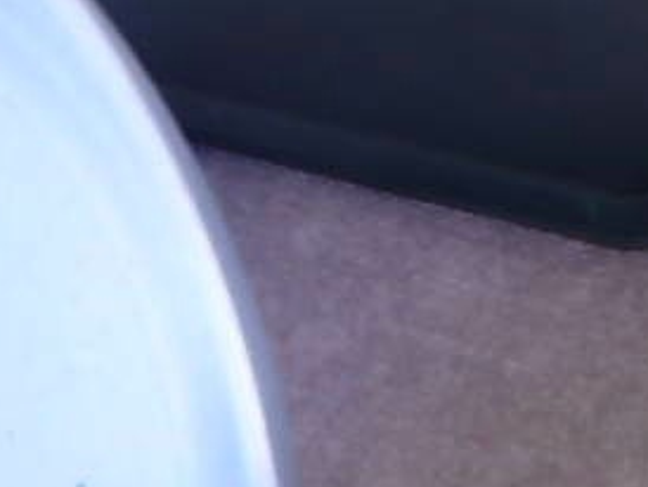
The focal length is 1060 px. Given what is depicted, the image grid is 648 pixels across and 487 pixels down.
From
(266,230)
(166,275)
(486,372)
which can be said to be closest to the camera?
(166,275)

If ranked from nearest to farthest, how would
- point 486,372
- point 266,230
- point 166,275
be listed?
point 166,275
point 486,372
point 266,230

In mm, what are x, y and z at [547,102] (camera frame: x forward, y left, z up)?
(290, -60, 37)

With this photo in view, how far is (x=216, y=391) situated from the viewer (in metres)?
0.127

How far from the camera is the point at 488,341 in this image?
27.9cm

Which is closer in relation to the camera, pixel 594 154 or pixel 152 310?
pixel 152 310

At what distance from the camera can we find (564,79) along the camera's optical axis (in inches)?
11.44

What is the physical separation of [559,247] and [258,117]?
92 mm

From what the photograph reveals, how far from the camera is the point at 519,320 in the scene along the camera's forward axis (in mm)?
278

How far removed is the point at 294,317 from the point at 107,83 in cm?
19.7

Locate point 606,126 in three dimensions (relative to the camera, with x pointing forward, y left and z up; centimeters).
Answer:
(28.4, -7.4, 3.0)

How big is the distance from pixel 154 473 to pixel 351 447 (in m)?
0.151

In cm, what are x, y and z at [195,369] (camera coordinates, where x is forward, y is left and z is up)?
(12.9, 1.6, -1.5)

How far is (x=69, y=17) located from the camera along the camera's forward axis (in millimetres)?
102

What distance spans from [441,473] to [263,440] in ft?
0.600

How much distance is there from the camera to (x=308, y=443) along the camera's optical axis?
0.929 ft

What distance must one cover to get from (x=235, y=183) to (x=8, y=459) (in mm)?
170

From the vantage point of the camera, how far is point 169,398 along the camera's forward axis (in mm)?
132

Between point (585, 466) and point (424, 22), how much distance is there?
0.130 m

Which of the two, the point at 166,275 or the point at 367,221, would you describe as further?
the point at 367,221

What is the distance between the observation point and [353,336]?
0.945ft

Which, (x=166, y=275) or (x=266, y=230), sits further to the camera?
(x=266, y=230)

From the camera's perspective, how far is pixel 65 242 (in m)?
0.136
